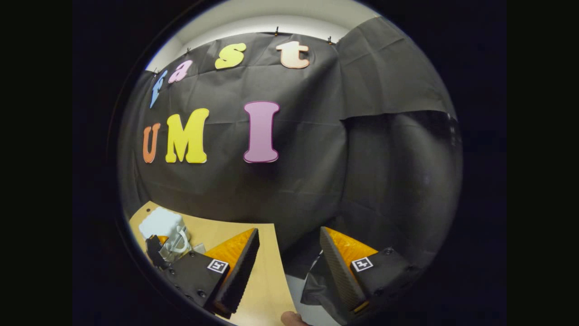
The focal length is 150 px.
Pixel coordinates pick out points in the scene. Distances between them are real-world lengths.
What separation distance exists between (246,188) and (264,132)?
34.5 centimetres

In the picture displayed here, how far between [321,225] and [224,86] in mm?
1145

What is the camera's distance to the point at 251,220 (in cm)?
81.7

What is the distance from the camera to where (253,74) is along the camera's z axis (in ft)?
2.105

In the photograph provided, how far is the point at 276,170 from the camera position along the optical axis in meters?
0.784

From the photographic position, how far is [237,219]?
79.9 centimetres

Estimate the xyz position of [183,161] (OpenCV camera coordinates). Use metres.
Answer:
(-0.586, -0.097, 0.681)

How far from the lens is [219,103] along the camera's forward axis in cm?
65.5

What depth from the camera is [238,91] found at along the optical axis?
2.162 ft

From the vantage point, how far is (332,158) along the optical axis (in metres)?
0.829

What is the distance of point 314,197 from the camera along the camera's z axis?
861 millimetres

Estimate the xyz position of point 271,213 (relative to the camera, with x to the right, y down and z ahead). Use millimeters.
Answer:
(-92, 243, 830)

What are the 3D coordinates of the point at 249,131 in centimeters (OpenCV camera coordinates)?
(-19.1, -25.7, 70.6)

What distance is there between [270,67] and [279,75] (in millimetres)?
91

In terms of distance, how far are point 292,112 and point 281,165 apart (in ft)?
1.092

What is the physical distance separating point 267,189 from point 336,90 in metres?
0.804

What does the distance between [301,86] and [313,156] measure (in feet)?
1.538

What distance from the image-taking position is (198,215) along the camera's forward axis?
74.5 cm
